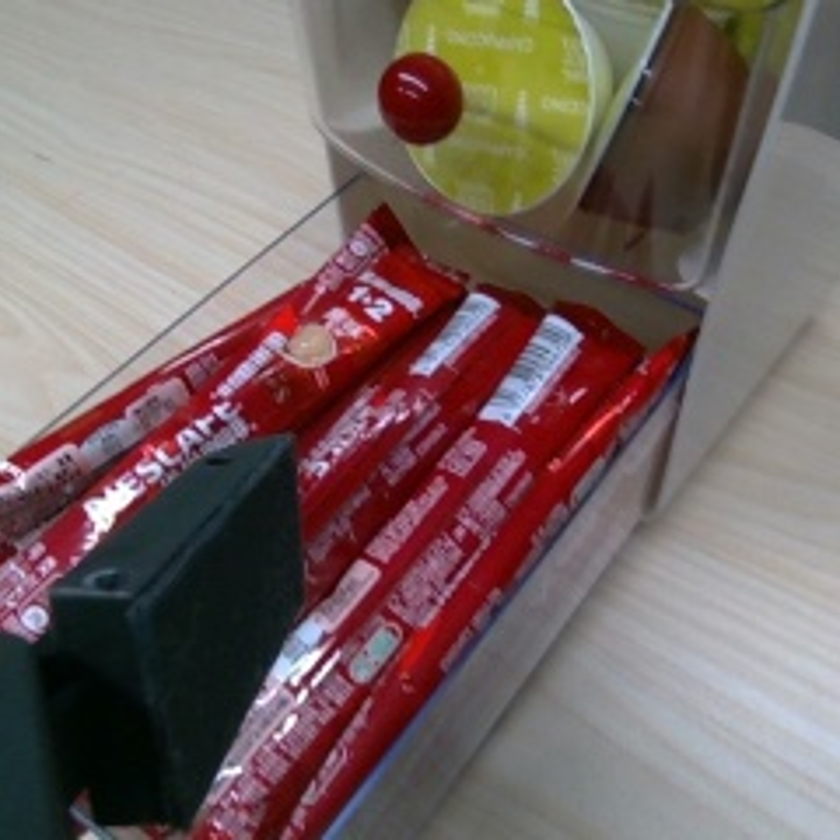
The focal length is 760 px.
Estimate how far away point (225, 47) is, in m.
0.478
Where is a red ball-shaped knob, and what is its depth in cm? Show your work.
Location: (418, 82)
Endpoints: (420, 54), (420, 141)
Apparent size = 141 - 54 = 87 px
Physical size ~ 1.6 cm
Distance from the camera = focal length * physical size / apparent size = 760 * 1.6 / 87 = 14.0 cm
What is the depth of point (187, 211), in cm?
36.1
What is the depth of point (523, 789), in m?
0.196
